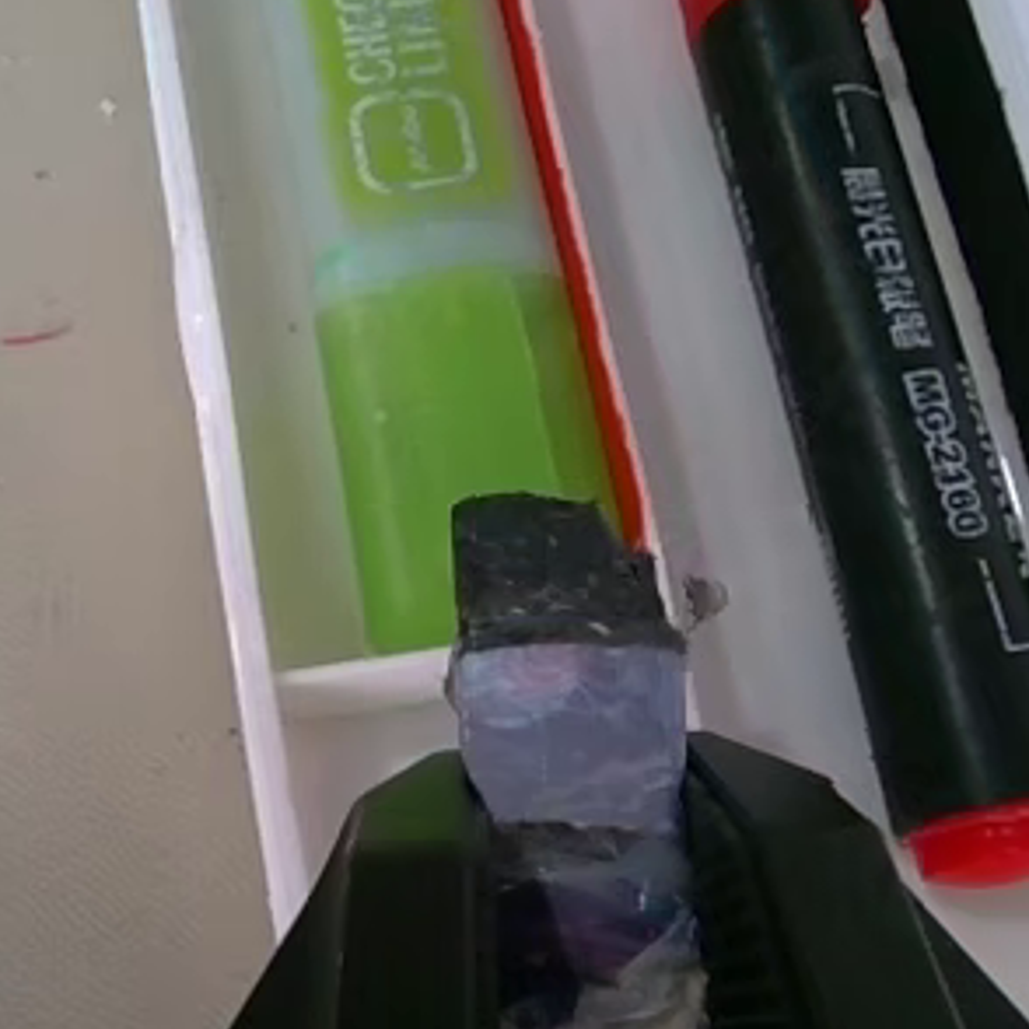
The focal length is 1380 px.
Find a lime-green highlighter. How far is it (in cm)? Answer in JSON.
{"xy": [442, 302], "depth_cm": 13.0}
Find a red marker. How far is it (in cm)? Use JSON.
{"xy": [978, 743], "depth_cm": 12.0}
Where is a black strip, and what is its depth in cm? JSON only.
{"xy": [985, 190], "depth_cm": 14.1}
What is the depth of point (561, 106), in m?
0.152
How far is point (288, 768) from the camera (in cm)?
12.9
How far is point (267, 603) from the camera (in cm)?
13.4
